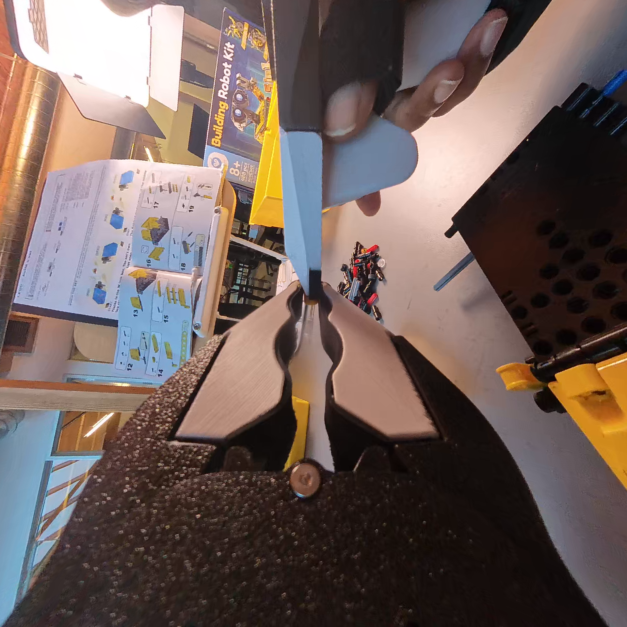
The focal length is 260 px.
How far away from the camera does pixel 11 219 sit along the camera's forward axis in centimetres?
236.6

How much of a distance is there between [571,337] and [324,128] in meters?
0.12

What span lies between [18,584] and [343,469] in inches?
201.45

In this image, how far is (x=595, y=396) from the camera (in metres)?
0.08

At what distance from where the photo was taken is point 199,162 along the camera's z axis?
3334mm

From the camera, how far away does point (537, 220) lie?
0.11 metres

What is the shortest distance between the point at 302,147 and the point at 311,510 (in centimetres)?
10.9

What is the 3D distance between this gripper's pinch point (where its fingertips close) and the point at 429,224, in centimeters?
11.5

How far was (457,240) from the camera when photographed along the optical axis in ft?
0.57

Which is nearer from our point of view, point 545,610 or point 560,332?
point 545,610

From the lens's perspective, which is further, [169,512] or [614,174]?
[614,174]

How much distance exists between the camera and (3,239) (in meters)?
2.33

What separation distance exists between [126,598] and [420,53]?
19.5cm

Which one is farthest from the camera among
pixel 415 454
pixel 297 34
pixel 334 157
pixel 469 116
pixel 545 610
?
pixel 469 116

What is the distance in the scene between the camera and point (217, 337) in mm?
96

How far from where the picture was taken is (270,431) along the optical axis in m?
0.07

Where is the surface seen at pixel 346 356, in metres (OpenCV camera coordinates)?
(0.011, 0.014, 0.088)

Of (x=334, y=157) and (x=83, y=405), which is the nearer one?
(x=334, y=157)

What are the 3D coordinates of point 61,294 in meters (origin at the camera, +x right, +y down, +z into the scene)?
(-0.443, -0.034, 0.463)

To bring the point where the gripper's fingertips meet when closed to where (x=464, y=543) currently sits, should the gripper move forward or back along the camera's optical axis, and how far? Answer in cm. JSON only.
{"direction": "back", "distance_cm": 10.9}

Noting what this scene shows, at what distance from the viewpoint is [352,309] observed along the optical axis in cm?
11.2

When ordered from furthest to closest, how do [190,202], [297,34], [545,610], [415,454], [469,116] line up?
1. [190,202]
2. [469,116]
3. [297,34]
4. [415,454]
5. [545,610]

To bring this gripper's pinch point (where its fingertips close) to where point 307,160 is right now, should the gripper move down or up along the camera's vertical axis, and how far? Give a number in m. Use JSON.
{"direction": "up", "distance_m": 0.043}

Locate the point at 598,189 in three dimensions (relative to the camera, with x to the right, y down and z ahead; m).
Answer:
(0.098, -0.043, 0.091)

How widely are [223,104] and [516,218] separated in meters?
0.68

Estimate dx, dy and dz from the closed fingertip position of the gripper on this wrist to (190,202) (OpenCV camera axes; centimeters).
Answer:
(-20.1, -16.8, 27.9)

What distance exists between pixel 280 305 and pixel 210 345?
1.31 inches
